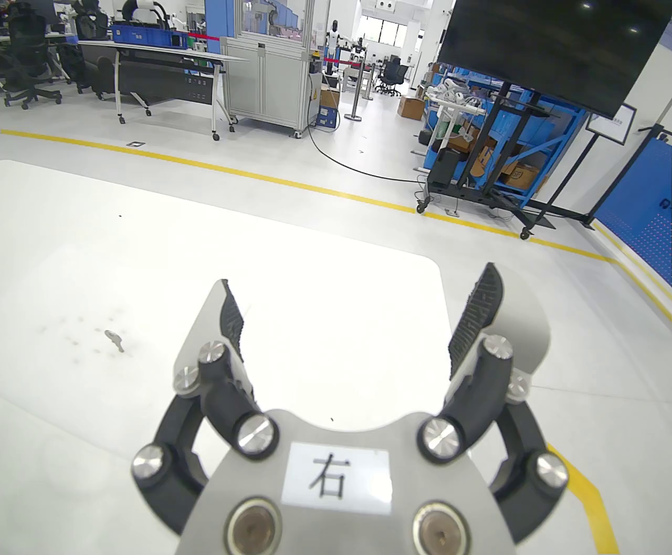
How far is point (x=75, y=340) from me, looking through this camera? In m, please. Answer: 0.264 meters
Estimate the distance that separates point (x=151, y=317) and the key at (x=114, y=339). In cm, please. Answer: 4.6 centimeters
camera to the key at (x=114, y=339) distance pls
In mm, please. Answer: 272 millimeters
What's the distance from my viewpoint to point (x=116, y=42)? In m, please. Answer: 2.161 meters
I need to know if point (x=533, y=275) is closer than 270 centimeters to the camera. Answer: yes
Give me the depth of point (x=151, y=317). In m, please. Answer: 0.304 meters
